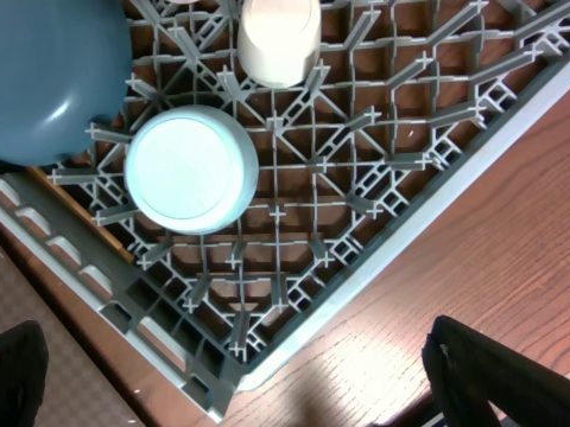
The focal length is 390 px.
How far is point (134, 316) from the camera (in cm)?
34.9
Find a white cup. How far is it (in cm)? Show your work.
Position in the image: (278, 31)
Edges: (238, 43), (318, 43)
Apparent size = 318 - 238 = 80 px
Actual size ~ 6.3 cm
Depth = focal length * actual size / apparent size = 390 * 6.3 / 80 = 30.7 cm
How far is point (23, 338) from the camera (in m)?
0.086
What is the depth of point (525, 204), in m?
0.376
